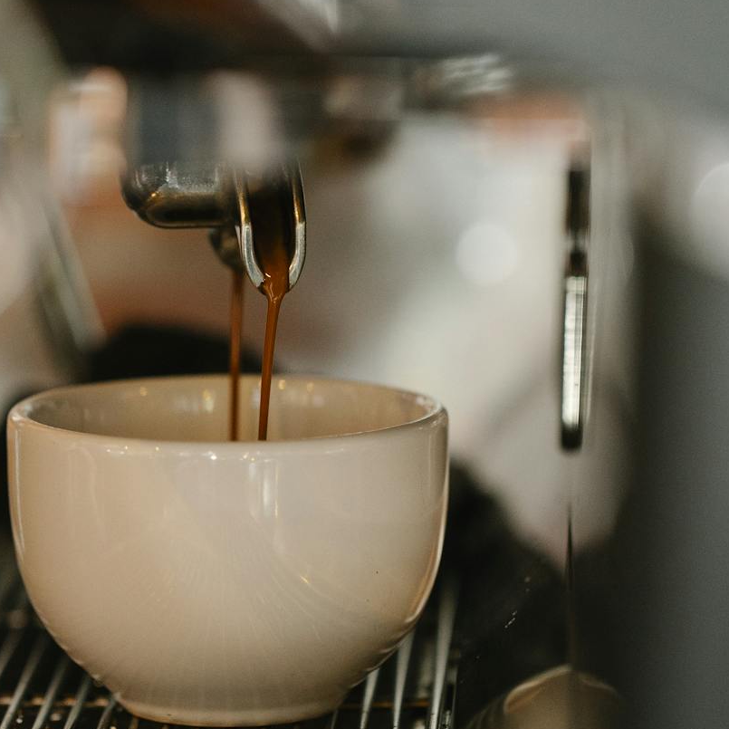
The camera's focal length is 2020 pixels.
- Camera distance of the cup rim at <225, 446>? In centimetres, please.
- 39.6 centimetres
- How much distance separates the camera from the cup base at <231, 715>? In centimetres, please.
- 41.3 centimetres
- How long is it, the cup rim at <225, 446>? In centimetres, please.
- 9.3 centimetres
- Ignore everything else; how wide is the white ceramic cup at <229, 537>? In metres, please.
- 0.086 metres
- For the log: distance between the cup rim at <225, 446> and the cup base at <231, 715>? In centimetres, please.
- 5.8 centimetres
